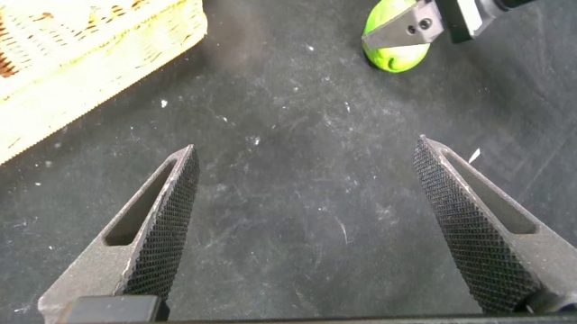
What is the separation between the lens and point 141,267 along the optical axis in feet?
0.245

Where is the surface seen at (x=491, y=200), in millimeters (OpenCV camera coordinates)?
(60, 11, 83)

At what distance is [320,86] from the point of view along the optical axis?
11.72 inches

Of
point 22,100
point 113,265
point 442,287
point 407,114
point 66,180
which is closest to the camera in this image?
point 113,265

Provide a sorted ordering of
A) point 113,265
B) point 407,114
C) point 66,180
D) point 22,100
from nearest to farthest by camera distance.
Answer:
point 113,265, point 22,100, point 66,180, point 407,114

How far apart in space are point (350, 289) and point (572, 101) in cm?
36.6

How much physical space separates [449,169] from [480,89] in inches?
12.16

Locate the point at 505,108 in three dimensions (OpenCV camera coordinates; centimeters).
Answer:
(25.9, -6.1, 33.6)

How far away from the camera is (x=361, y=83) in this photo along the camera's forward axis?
0.308 m

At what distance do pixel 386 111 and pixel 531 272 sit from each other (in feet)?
0.851

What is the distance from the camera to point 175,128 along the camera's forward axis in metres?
0.259

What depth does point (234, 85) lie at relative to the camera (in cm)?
28.1

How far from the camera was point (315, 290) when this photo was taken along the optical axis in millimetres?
245

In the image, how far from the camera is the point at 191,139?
0.259 m

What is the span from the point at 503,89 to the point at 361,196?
0.763ft

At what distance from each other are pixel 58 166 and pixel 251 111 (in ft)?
0.547

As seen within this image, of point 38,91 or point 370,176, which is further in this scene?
point 370,176

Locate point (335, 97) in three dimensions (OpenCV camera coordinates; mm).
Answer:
(54, -65, 298)

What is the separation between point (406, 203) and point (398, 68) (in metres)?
0.134

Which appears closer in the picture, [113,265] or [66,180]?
[113,265]

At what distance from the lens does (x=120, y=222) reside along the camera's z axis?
8.5 centimetres

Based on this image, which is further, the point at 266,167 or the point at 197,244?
the point at 266,167

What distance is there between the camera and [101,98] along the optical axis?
249 mm
